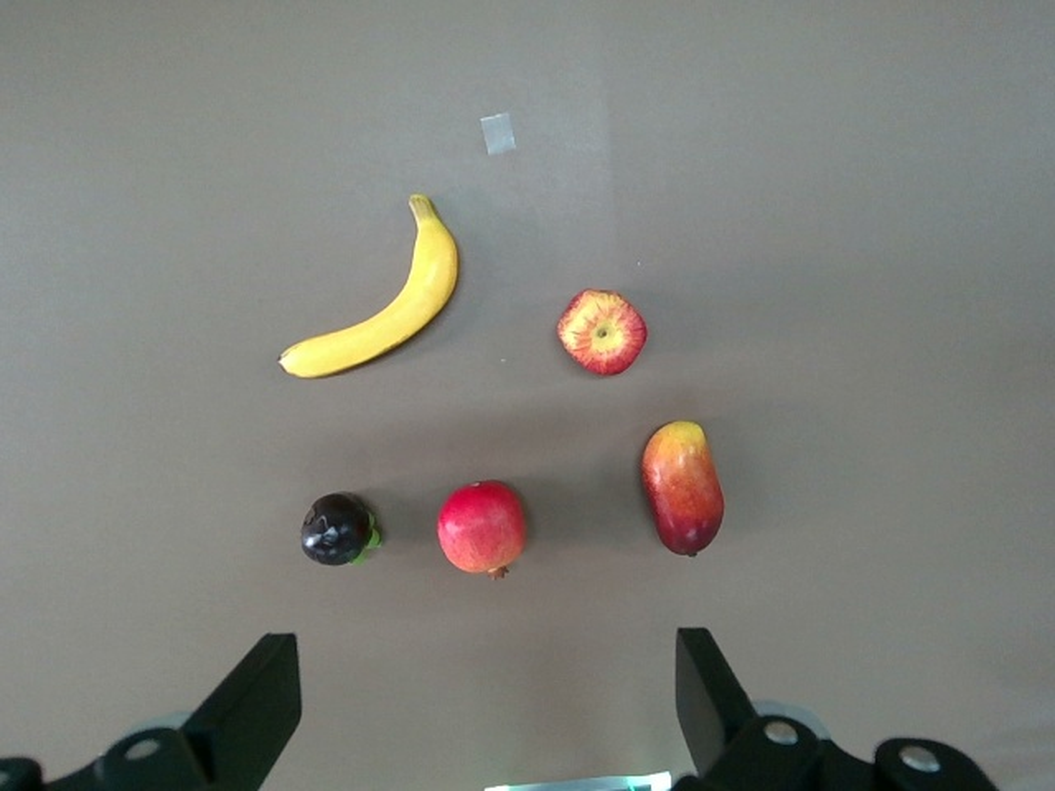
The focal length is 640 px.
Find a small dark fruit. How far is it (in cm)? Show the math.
Location: (338, 529)
Edges: (324, 563), (352, 495)
Size in the image = √((352 − 324)² + (563 − 495)²) = 74 px
Actual size ≈ 6.4 cm
Depth = focal length × actual size ÷ size in the image = 640 × 6.4 ÷ 74 = 55.4 cm
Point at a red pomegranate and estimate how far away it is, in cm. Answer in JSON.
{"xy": [482, 528], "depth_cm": 54.0}
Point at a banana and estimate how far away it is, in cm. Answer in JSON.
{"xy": [407, 315], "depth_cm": 53.1}
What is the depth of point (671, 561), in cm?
61.5
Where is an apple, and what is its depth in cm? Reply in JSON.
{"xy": [602, 332], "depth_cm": 50.6}
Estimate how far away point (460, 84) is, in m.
0.52
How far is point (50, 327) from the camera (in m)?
0.56
